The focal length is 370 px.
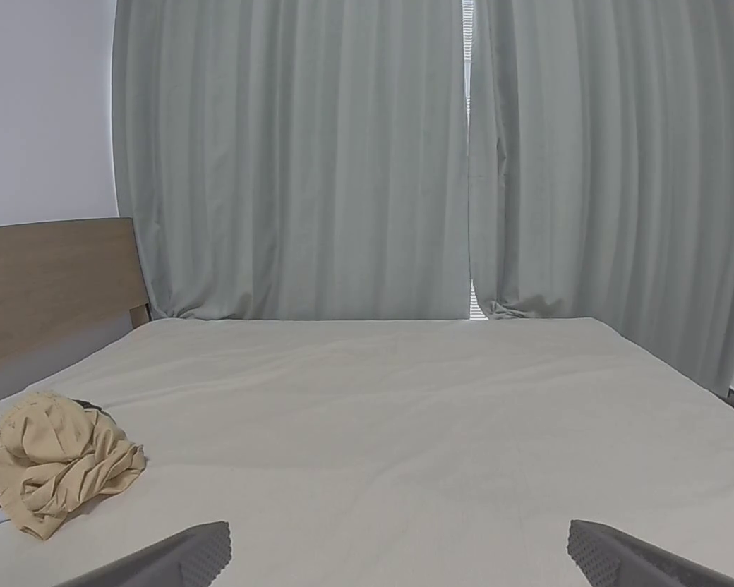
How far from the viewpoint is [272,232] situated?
151.5 centimetres

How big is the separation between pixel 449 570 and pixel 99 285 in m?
1.538

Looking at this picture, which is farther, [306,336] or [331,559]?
[306,336]

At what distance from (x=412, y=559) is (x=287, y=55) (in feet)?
5.324

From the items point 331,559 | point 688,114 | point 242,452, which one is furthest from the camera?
point 688,114

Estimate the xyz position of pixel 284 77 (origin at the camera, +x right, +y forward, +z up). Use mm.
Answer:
(-335, 1357, 860)

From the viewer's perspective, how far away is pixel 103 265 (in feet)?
4.309

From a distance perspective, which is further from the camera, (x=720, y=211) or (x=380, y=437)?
(x=720, y=211)

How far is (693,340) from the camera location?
126.2 centimetres

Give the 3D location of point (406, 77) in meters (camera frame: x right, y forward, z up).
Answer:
(0.134, 1.292, 0.816)

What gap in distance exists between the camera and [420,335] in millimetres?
1231

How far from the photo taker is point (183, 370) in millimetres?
979

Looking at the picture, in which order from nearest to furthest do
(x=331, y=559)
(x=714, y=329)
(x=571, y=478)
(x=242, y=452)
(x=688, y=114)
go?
(x=331, y=559)
(x=571, y=478)
(x=242, y=452)
(x=688, y=114)
(x=714, y=329)

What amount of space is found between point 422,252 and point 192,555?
1403mm

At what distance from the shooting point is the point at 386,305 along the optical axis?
149.7 centimetres

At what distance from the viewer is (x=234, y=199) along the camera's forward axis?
4.832ft

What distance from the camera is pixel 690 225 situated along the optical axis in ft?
3.860

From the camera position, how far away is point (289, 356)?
1.066m

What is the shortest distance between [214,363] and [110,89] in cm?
140.3

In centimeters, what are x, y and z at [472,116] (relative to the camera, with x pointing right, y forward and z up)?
(38.3, 129.0, 67.5)

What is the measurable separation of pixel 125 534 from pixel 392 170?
1.325 m

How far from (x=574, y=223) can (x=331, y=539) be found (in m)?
1.377
